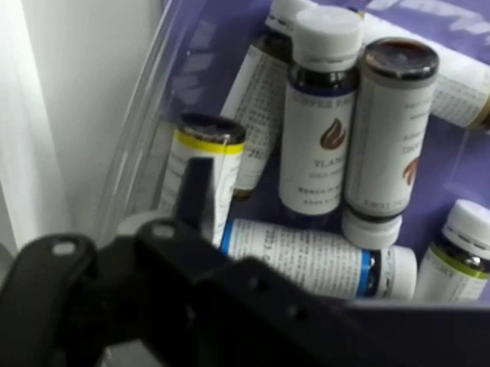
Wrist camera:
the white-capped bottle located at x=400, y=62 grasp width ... 0.9 inches
